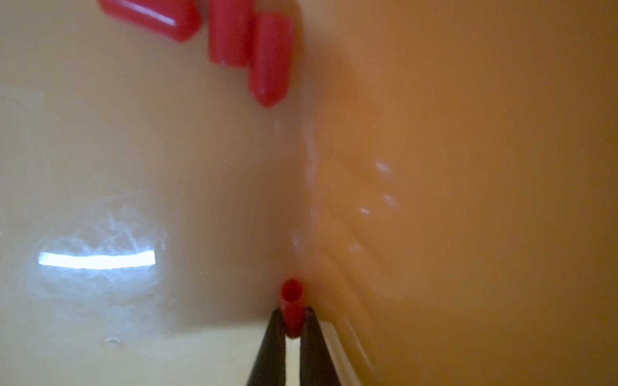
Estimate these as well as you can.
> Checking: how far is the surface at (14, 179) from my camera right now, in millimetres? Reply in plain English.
Around 57 mm.
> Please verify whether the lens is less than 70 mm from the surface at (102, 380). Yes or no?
No
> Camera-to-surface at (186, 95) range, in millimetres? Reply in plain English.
That's 59 mm.
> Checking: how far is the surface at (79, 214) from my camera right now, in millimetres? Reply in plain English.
Roughly 65 mm from the viewpoint.
